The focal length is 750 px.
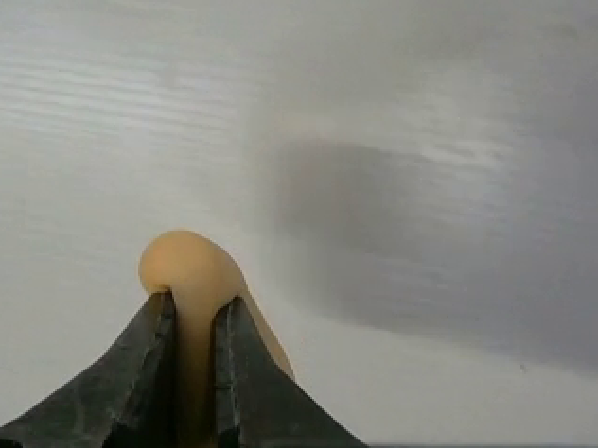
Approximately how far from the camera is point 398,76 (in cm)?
16.1

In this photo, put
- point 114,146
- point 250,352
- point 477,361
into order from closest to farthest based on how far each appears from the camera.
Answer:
1. point 250,352
2. point 114,146
3. point 477,361

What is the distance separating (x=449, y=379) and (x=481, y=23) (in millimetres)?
99

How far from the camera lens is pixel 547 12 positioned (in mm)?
149

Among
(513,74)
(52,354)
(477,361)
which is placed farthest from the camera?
(52,354)

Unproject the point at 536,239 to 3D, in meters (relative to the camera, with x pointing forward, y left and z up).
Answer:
(0.178, -0.055, -0.003)

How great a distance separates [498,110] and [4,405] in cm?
18.8

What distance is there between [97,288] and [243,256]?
0.047 m

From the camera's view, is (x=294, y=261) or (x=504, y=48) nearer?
(x=504, y=48)

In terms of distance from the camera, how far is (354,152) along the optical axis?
0.567 ft

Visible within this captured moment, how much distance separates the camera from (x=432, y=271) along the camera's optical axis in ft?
0.617

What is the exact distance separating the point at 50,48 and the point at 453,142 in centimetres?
9.5

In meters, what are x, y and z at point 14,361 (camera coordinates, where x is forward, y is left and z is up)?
(0.234, 0.093, -0.045)

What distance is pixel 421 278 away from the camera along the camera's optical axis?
190 mm

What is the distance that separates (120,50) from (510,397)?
137 millimetres

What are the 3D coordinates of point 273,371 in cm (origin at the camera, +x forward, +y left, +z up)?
(10.2, 0.4, -2.0)

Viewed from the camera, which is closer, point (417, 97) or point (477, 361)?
point (417, 97)

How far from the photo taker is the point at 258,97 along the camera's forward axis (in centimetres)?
16.9

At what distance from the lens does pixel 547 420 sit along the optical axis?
21.0 cm

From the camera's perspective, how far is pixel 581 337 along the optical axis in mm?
192

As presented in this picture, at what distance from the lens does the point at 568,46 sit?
0.500 feet

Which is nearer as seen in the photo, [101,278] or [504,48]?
[504,48]
